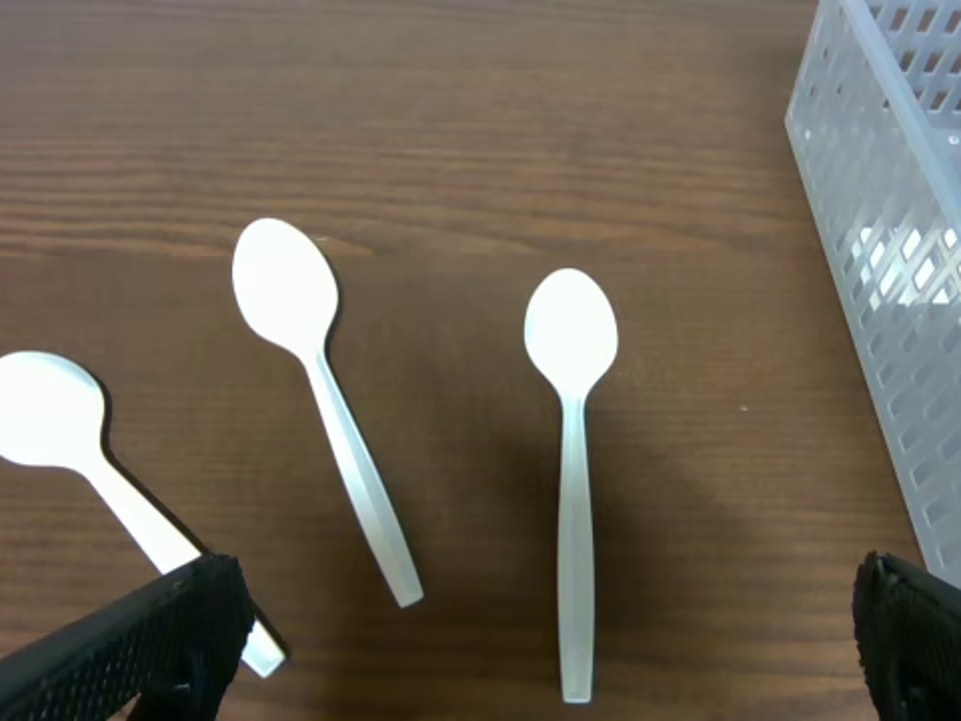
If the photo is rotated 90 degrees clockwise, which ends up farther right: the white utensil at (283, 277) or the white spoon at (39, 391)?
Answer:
the white utensil
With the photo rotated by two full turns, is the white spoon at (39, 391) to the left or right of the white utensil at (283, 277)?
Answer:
left
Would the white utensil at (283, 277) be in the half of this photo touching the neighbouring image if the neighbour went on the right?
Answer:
no
